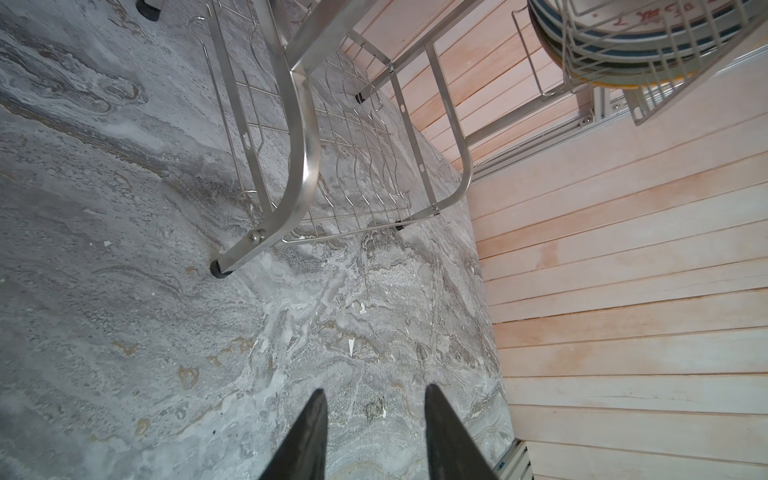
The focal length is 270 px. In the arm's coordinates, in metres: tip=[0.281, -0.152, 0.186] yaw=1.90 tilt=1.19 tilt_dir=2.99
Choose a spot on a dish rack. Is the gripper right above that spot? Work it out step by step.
Dish rack: pixel (345, 181)
Spot straight below the gripper: (197, 400)
Error right in the image ~ 0.116 m
Error up in the image ~ 0.263 m
Image right, in the arm's axes = (cos(yaw), sin(yaw)) = (cos(1.90), sin(1.90)) = (-0.323, 0.946)
Image up, in the arm's axes = (-sin(yaw), cos(yaw)) = (-0.946, -0.323)
Move = error right * image right + error up * image up = 0.116 * (-0.323, 0.946) + 0.263 * (-0.946, -0.323) = (-0.286, 0.025) m
New position = tip + move = (0.281, -0.152) + (-0.286, 0.025) = (-0.005, -0.127) m
Length of the move = sqrt((-0.286)**2 + 0.025**2) = 0.287 m
Lined up (within 0.02 m)? 0.287 >= 0.02, so no
